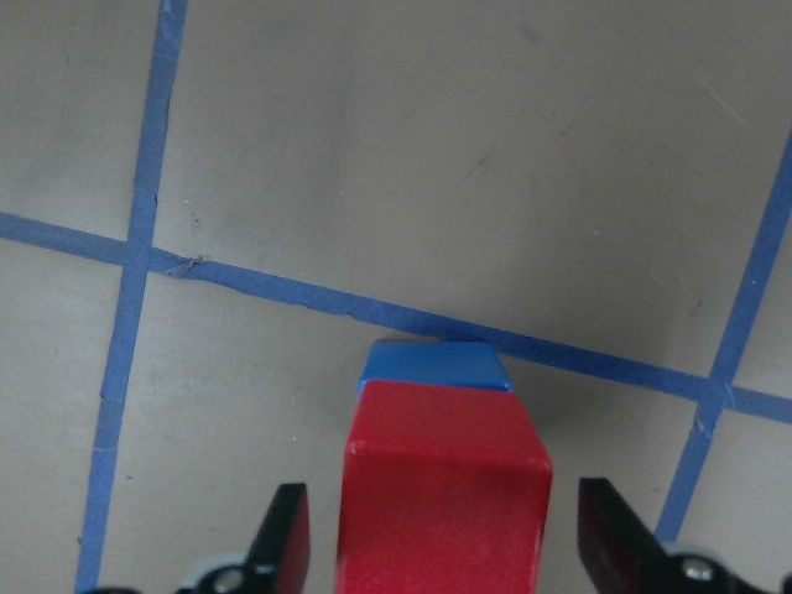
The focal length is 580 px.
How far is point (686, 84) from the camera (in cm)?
20.9
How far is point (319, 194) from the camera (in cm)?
22.1
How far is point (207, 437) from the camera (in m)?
0.240
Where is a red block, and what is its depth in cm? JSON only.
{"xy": [449, 470], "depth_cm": 13.5}
